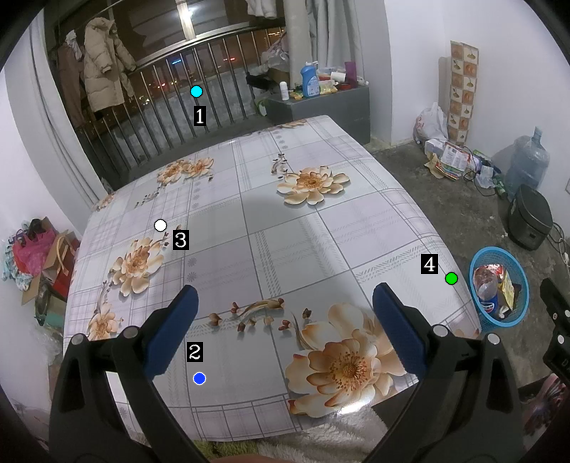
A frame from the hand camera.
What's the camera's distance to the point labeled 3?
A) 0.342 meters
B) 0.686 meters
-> A)
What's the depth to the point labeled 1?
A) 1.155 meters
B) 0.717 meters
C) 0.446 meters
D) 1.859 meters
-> D)
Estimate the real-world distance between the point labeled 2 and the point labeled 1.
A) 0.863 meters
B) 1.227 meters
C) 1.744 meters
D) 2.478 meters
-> D)
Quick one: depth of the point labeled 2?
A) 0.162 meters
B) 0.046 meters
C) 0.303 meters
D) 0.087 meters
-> A)
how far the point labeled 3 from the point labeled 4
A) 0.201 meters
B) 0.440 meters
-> B)
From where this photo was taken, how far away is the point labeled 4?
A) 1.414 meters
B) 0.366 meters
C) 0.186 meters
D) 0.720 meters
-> C)
